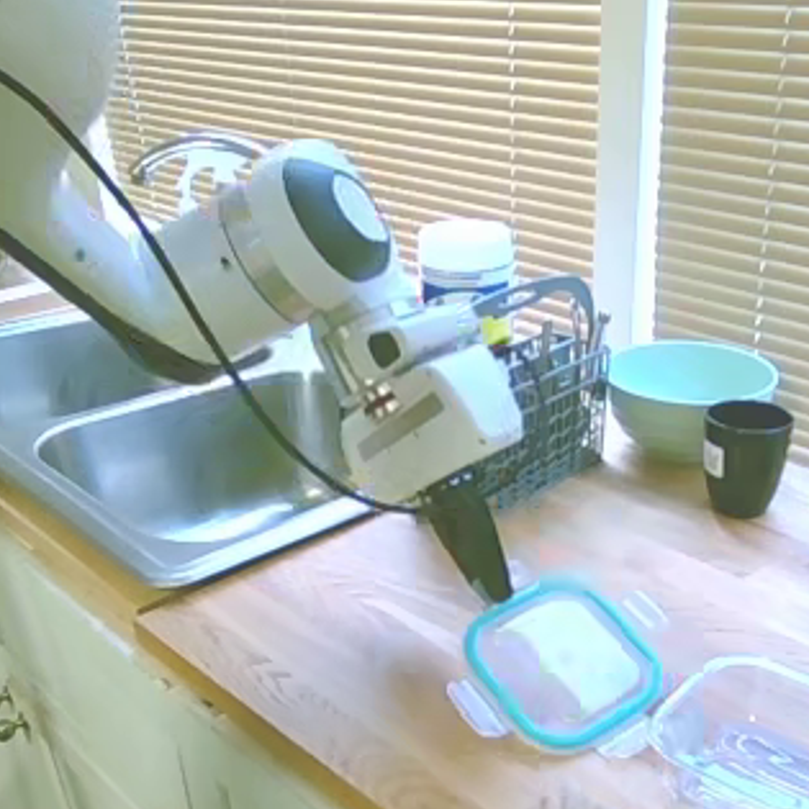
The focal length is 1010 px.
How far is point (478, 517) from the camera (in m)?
0.740
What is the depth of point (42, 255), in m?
0.545
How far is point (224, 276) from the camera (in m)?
0.615
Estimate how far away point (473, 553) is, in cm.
74.2
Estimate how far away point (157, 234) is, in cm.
63.4
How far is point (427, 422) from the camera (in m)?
0.702
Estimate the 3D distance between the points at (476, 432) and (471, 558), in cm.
12.2
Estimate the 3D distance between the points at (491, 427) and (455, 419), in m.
0.027
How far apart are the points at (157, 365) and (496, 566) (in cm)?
27.0
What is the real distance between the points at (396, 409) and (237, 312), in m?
0.139
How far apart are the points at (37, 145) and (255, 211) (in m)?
0.161
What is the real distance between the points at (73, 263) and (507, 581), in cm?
35.6
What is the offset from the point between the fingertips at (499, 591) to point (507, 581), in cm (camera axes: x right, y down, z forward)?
0.6, -0.8, -0.5
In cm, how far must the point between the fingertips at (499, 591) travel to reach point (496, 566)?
2.2
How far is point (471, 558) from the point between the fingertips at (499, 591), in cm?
3.5
